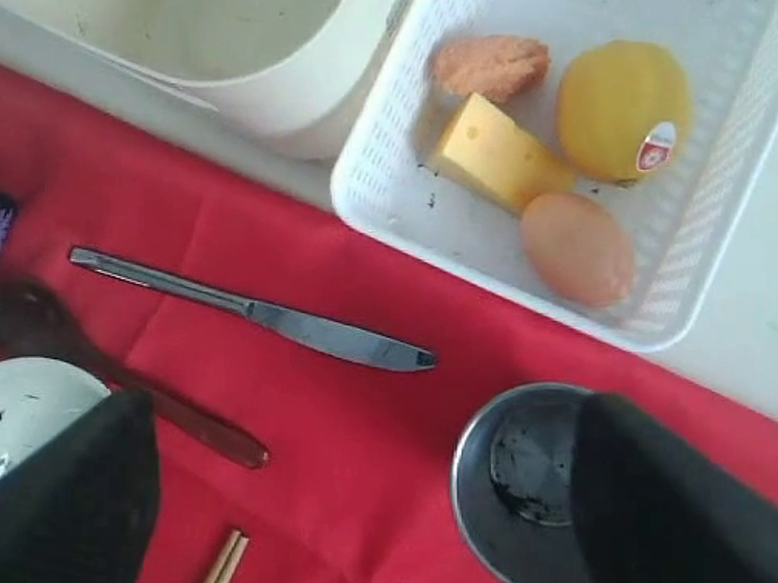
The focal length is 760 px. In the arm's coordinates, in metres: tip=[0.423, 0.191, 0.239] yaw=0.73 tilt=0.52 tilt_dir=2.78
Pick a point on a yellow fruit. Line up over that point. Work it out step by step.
Yellow fruit: at (624, 96)
Where the gripper would land: (484, 353)
Offset right in the image ≈ 0.061 m
Offset up in the image ≈ 0.112 m
Image right, in the arm's axes = (cos(yaw), sin(yaw)) = (cos(0.73), sin(0.73)) = (0.745, 0.667)
Image up, in the arm's axes = (-sin(yaw), cos(yaw)) = (-0.667, 0.745)
Move = offset right · image right + offset up · image up = 0.061 · (0.745, 0.667) + 0.112 · (-0.667, 0.745) = (-0.029, 0.124) m
New position = tip + move = (0.423, 0.191) + (-0.029, 0.124) = (0.394, 0.315) m
Length of the move = √((-0.029)² + 0.124²) = 0.127 m
Already lined up (within 0.02 m)? 0.127 ≥ 0.02, so no
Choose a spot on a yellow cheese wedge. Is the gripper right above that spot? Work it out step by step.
Yellow cheese wedge: at (483, 150)
Where the gripper would land: (484, 353)
Offset right in the image ≈ 0.002 m
Offset up in the image ≈ 0.094 m
Image right, in the arm's axes = (cos(yaw), sin(yaw)) = (cos(0.73), sin(0.73)) = (0.745, 0.667)
Image up, in the arm's axes = (-sin(yaw), cos(yaw)) = (-0.667, 0.745)
Move = offset right · image right + offset up · image up = 0.002 · (0.745, 0.667) + 0.094 · (-0.667, 0.745) = (-0.061, 0.071) m
New position = tip + move = (0.423, 0.191) + (-0.061, 0.071) = (0.362, 0.262) m
Length of the move = √((-0.061)² + 0.071²) = 0.094 m
Lined up (within 0.02 m)? 0.094 ≥ 0.02, so no
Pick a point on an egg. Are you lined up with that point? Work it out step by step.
Egg: at (576, 246)
Where the gripper would land: (484, 353)
Offset right in the image ≈ 0.042 m
Offset up in the image ≈ 0.050 m
Image right, in the arm's axes = (cos(yaw), sin(yaw)) = (cos(0.73), sin(0.73)) = (0.745, 0.667)
Image up, in the arm's axes = (-sin(yaw), cos(yaw)) = (-0.667, 0.745)
Move = offset right · image right + offset up · image up = 0.042 · (0.745, 0.667) + 0.050 · (-0.667, 0.745) = (-0.002, 0.065) m
New position = tip + move = (0.423, 0.191) + (-0.002, 0.065) = (0.421, 0.256) m
Length of the move = √((-0.002)² + 0.065²) = 0.065 m
Lined up (within 0.02 m)? 0.065 ≥ 0.02, so no
